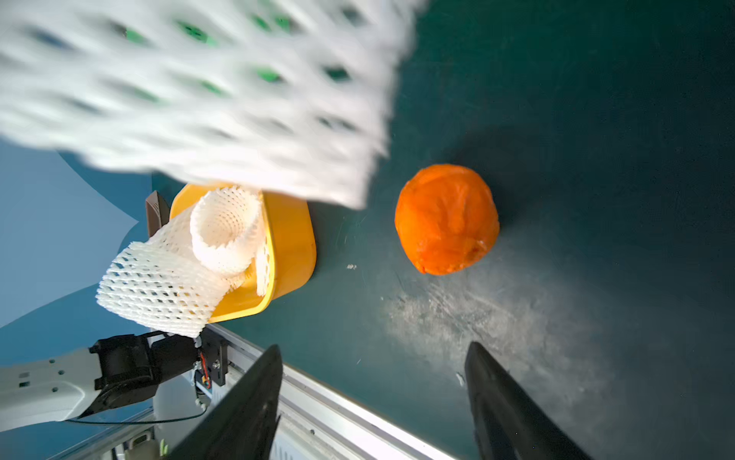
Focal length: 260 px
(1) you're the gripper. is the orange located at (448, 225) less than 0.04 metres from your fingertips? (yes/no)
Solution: no
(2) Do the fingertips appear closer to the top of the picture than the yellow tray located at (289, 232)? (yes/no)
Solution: No.
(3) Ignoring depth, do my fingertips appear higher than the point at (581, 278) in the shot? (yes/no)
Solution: No.
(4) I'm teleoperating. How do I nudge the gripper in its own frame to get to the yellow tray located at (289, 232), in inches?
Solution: Move the gripper 3.1 inches left, 1.6 inches down and 6.2 inches forward.
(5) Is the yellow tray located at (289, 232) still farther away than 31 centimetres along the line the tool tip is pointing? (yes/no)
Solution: no
